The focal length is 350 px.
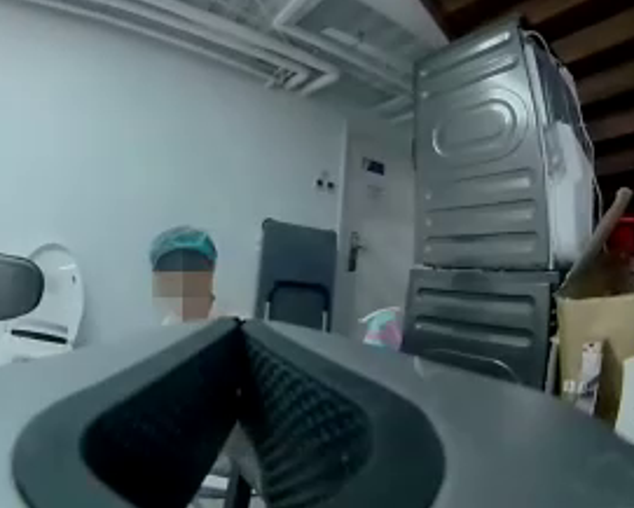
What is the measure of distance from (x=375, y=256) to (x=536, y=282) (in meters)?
2.24

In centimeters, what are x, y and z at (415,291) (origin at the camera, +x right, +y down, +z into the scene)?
(34.8, 13.8, 130.9)

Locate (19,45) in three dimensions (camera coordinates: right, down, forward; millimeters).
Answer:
(-1820, -1194, 1424)

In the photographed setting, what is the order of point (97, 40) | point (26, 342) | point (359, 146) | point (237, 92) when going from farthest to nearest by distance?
1. point (359, 146)
2. point (237, 92)
3. point (97, 40)
4. point (26, 342)

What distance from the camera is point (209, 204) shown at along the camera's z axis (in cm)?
227.4

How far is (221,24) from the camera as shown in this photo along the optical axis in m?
1.77

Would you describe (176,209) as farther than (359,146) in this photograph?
No

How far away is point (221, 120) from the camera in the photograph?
2296 mm

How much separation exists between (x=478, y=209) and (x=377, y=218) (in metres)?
2.10

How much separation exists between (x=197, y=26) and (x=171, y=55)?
345 millimetres

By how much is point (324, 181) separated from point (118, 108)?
5.508 ft

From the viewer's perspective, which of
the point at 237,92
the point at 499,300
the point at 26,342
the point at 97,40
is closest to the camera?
the point at 499,300

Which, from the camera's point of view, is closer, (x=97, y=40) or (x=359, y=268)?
(x=97, y=40)

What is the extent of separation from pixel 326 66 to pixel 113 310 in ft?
7.01

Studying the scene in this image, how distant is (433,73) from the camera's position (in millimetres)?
1248

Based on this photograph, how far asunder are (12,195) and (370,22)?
263.3cm

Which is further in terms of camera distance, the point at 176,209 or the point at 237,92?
the point at 237,92

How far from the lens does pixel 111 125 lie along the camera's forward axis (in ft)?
6.05

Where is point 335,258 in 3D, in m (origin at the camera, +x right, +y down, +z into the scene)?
(0.141, 0.037, 2.737)

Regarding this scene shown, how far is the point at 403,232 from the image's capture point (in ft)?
11.26

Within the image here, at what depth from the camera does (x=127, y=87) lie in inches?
74.02

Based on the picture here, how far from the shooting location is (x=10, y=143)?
58.61 inches

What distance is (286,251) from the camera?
2.47 m
